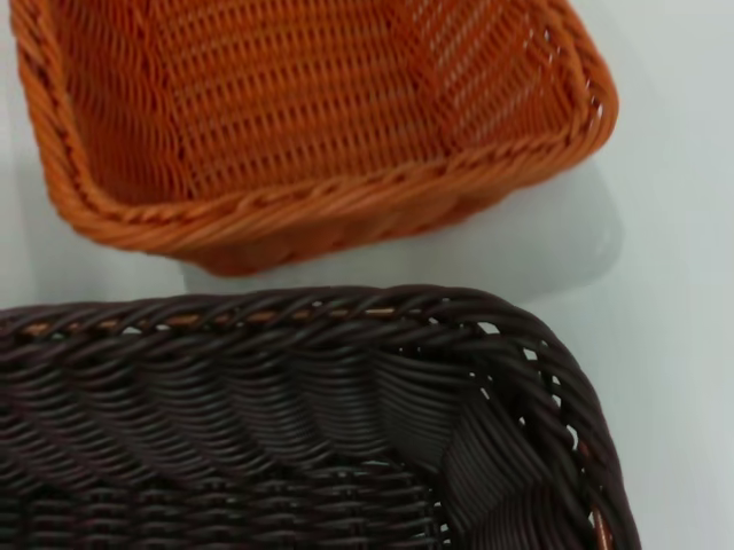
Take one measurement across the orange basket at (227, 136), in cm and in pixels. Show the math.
Physical span ~ 18.8 cm
Edge pixels: (37, 137), (607, 137)
Span in pixels = 607 - 37 = 570 px
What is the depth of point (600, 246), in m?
0.323
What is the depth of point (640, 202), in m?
0.335
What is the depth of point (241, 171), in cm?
31.8
